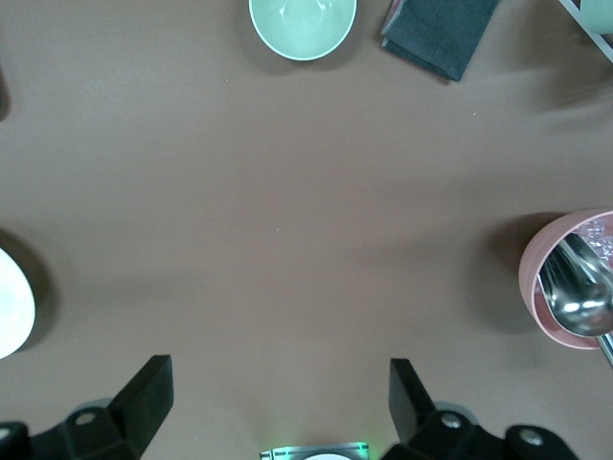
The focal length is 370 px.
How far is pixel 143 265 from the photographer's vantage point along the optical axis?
558mm

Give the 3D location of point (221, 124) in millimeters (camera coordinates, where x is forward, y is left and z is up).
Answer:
(502, 118, 146)

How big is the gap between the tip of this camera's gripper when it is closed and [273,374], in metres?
0.494

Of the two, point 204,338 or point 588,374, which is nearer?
point 204,338

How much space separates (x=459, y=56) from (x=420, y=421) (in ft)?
1.583

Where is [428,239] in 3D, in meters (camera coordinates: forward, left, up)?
(0.558, -0.180, -0.011)

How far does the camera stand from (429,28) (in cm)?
45.7

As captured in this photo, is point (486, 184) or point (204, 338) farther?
point (204, 338)

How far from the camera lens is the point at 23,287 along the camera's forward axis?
53.3 centimetres

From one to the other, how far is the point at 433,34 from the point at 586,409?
0.693m

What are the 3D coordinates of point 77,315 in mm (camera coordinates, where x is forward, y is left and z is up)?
(580, 366, -133)

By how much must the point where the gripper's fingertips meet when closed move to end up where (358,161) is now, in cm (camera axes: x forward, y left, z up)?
(35.8, -8.1, 15.8)

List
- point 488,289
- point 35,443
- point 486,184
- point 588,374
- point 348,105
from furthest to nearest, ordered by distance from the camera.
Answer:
1. point 588,374
2. point 488,289
3. point 486,184
4. point 348,105
5. point 35,443

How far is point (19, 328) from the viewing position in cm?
55.2

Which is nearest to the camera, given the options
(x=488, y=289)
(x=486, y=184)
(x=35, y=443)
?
(x=35, y=443)

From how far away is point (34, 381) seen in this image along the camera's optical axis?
61.2 cm

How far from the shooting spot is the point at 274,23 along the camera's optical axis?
0.451 metres

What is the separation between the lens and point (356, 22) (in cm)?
47.0

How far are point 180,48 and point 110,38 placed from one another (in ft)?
0.289

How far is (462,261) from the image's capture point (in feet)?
1.871

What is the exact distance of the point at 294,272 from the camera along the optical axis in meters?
0.568

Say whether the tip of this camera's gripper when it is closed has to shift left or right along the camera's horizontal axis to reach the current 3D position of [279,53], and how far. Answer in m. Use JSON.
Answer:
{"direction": "left", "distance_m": 0.025}

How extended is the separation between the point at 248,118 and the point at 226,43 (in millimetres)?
96

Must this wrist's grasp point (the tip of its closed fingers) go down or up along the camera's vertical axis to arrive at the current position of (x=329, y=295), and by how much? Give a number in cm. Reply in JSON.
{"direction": "down", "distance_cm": 4.1}

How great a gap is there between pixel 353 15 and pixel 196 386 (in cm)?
60.1

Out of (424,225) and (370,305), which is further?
(370,305)

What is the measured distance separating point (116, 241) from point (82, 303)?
12.1cm
